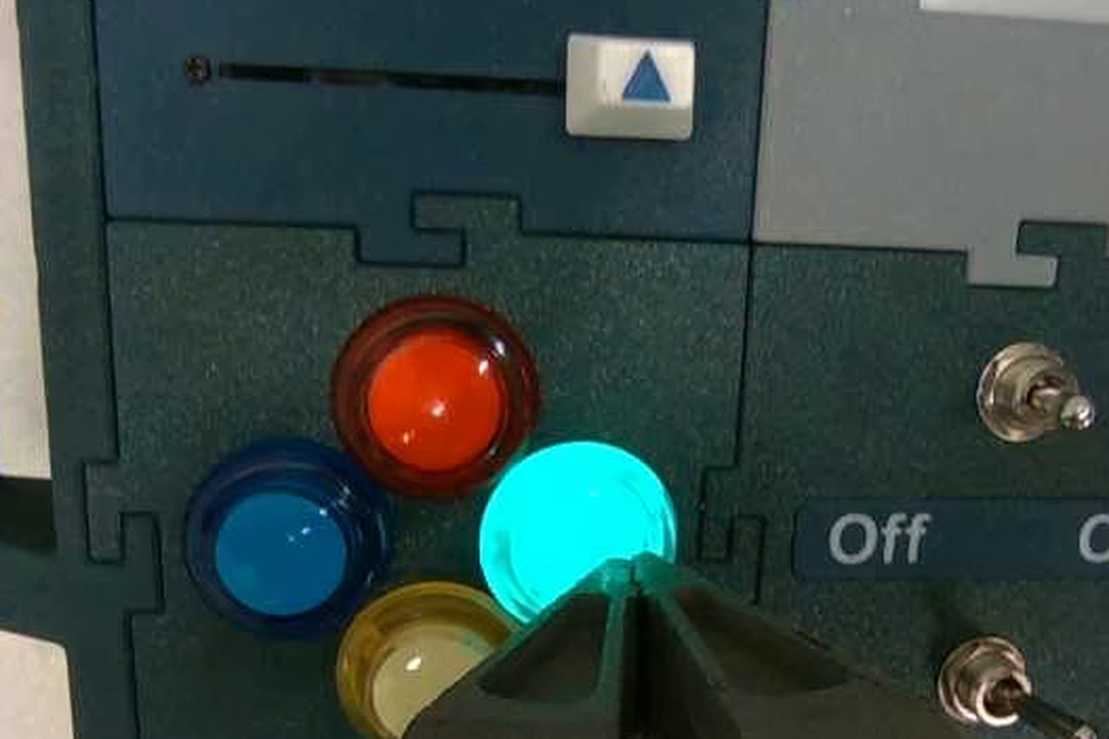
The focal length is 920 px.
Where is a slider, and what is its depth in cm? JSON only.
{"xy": [630, 85], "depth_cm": 12.5}
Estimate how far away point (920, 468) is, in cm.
15.7
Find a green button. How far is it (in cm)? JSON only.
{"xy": [573, 525], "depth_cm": 14.5}
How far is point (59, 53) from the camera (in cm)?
12.9
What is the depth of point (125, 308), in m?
0.14
